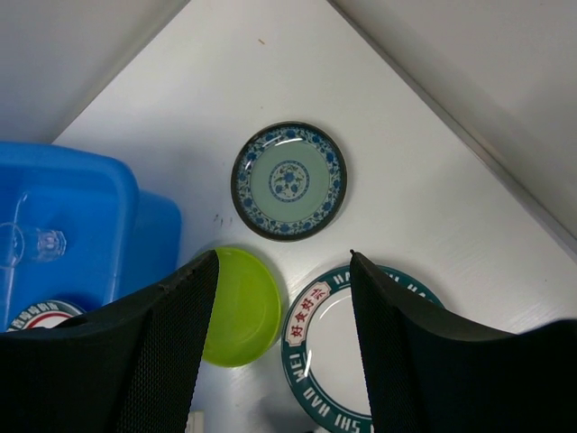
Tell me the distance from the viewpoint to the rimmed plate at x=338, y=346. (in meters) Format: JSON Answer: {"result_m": 0.42}
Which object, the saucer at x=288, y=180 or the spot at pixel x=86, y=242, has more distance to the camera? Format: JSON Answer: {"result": "spot at pixel x=86, y=242"}
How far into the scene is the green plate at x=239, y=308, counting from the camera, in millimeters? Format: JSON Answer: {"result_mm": 456}
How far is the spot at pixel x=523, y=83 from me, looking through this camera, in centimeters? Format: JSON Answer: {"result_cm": 29}
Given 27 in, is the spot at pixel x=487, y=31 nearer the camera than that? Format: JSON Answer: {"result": true}
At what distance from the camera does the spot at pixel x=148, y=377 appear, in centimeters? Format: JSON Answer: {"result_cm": 8}
